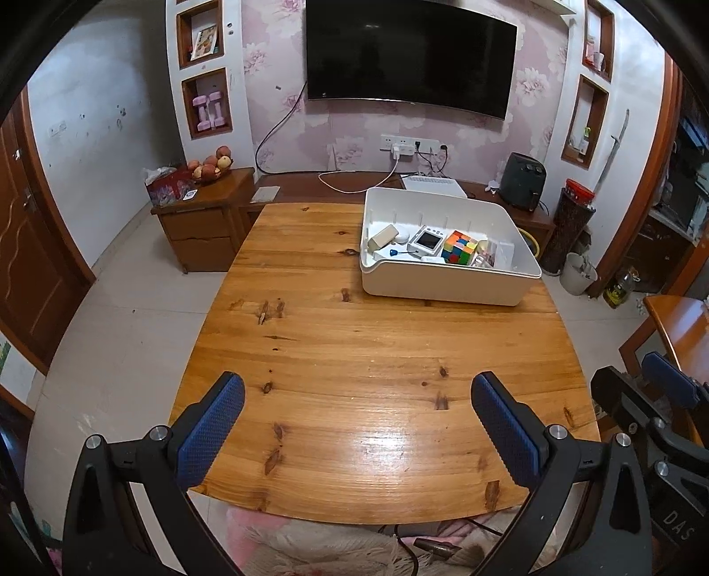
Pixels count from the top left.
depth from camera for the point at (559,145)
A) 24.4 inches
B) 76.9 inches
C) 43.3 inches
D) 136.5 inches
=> C
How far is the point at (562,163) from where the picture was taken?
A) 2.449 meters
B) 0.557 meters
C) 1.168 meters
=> C
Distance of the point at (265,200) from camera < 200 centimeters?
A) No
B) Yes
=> B
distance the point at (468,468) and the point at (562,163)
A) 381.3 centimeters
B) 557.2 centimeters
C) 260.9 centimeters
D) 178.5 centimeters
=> D
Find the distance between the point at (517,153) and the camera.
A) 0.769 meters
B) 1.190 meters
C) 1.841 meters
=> B
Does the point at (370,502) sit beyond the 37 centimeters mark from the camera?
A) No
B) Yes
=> A
